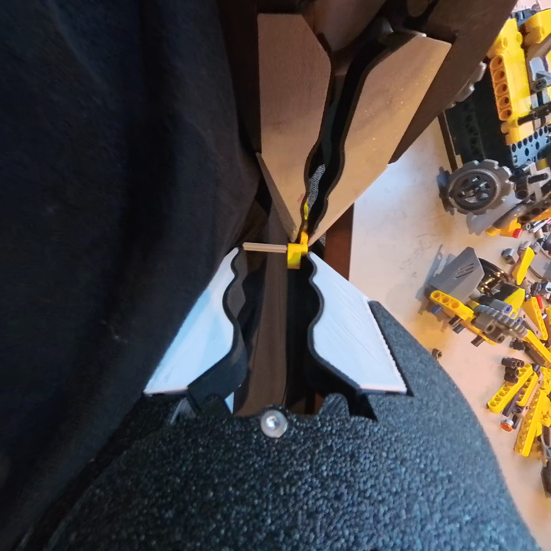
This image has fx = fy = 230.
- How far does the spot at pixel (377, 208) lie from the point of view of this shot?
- 16.6 centimeters
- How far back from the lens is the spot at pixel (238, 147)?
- 9.1 centimeters
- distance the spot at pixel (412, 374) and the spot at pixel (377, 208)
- 13.0 centimeters
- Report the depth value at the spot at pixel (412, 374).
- 6.7 centimeters
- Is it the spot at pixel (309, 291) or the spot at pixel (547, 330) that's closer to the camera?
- the spot at pixel (309, 291)
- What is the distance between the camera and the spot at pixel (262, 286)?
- 14.6 centimeters
